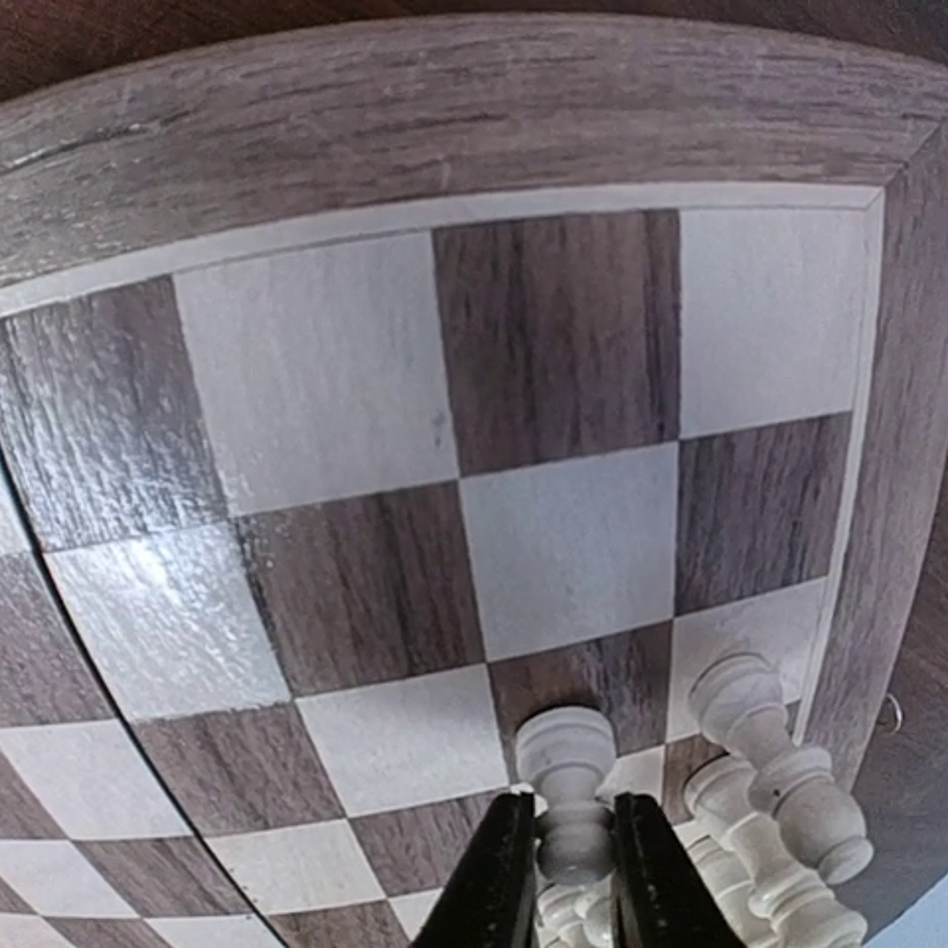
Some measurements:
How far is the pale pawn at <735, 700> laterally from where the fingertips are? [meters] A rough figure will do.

Right 0.03 m.

